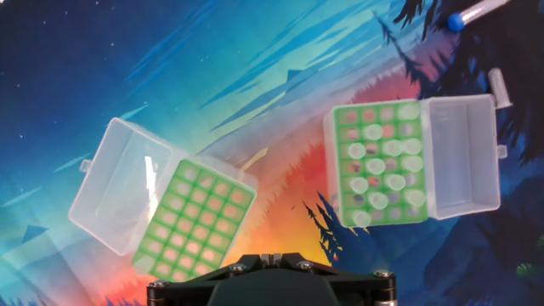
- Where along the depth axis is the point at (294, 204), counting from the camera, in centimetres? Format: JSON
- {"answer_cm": 52.7}
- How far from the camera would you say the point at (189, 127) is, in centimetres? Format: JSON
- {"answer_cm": 52.3}
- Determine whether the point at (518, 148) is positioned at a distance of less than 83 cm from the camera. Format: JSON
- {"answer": true}
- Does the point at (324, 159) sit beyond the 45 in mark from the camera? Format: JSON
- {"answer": false}
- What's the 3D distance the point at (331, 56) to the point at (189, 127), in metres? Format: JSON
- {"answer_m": 0.214}
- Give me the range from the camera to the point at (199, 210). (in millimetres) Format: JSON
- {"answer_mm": 394}
